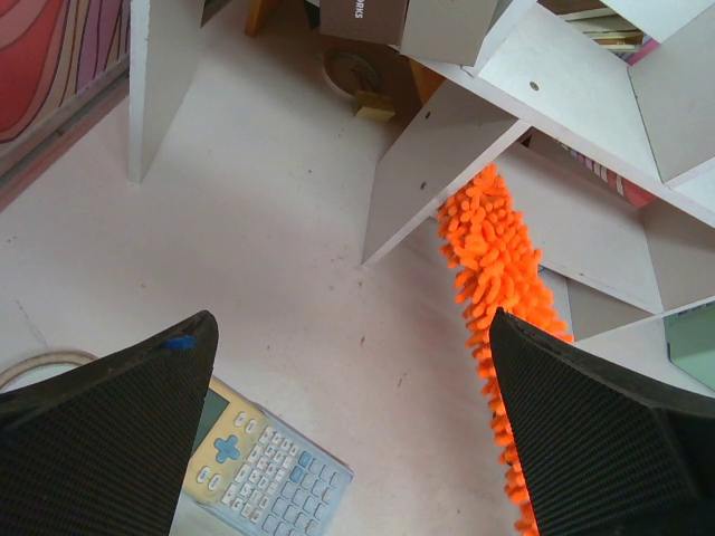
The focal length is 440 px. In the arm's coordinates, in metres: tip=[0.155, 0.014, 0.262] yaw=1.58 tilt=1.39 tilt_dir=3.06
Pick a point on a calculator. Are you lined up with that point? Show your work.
Calculator: pixel (261, 477)
Where the gripper would land, going straight down: (220, 424)
Gap right in the picture ≈ 0.037 m
Gap up in the picture ≈ -0.037 m
Picture right, in the arm's axes = (cos(yaw), sin(yaw)) = (cos(1.58), sin(1.58)) = (-0.009, 1.000)
Picture up, in the arm's axes = (-sin(yaw), cos(yaw)) = (-1.000, -0.009)
Move = gap right × picture right + gap up × picture up = 0.037 × (-0.009, 1.000) + (-0.037) × (-1.000, -0.009) = (0.037, 0.037) m
Target = tip + move = (0.155, 0.014) + (0.037, 0.037) = (0.192, 0.051) m
Length of the move = √(0.037² + 0.037²) = 0.052 m
Lined up (within 0.02 m)? 0.052 ≥ 0.02, so no
